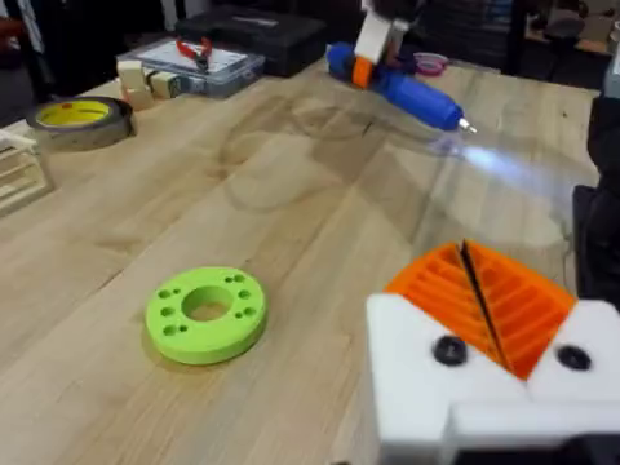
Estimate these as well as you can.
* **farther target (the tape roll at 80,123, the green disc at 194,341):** the tape roll
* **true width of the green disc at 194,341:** 8.6 centimetres
